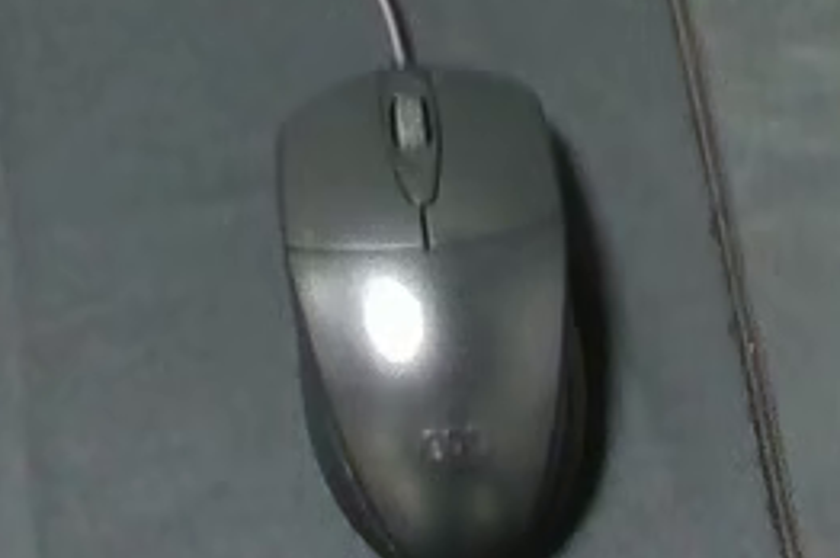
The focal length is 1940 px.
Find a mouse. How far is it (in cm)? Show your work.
Position in the image: (428, 235)
Edge pixels: (300, 343), (571, 313)
Size in the image = sqrt((571 - 300)^2 + (343 - 313)^2) = 273 px
True size: about 5.3 cm
Distance from the camera = focal length * true size / size in the image = 1940 * 5.3 / 273 = 37.7 cm
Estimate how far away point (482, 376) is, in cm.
36.8
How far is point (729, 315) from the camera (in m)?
0.41
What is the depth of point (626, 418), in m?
0.40
